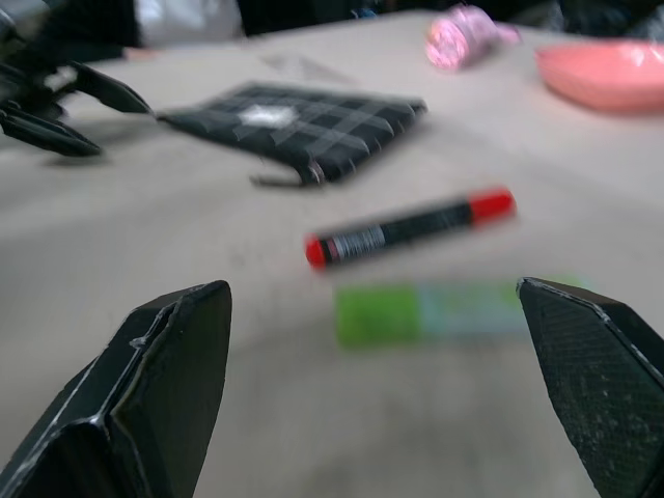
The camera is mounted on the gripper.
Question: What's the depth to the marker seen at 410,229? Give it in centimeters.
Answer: Its depth is about 21.8 cm.

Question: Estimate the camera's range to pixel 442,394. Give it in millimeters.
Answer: Around 148 mm.

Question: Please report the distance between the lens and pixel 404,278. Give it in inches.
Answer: Pixel 404,278 sits about 8.0 in away.

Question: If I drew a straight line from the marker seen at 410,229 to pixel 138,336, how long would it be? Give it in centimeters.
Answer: I'd say 17.0 cm.

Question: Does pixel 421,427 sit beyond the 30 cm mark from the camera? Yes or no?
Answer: No.

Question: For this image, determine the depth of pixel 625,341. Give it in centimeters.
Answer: It's roughly 6.5 cm from the lens.

